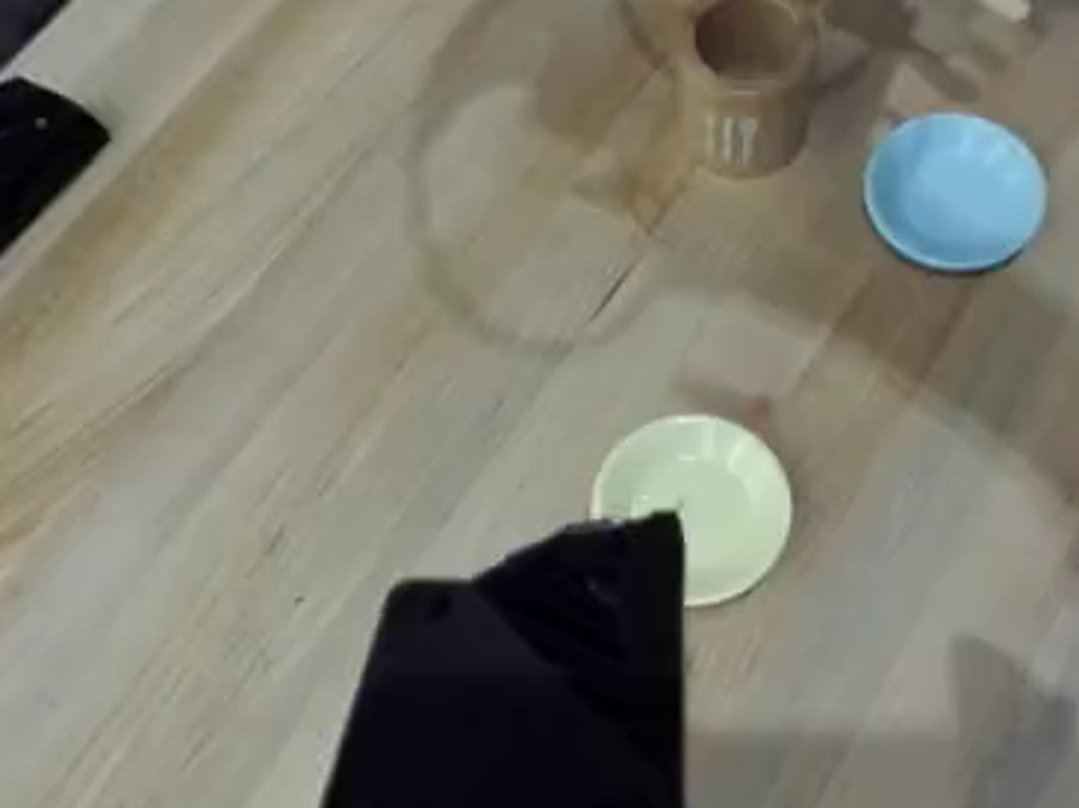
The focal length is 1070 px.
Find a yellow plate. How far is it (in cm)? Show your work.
Position in the image: (691, 470)
Opposite edges: (631, 435), (771, 566)
Apparent size = √((771 - 631)² + (566 - 435)²) = 192 px
Real size ≈ 7.8 cm
Distance from the camera = focal length × real size / apparent size = 1070 × 7.8 / 192 = 43.5 cm
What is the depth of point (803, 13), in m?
0.449
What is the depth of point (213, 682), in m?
0.416
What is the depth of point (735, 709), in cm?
41.0
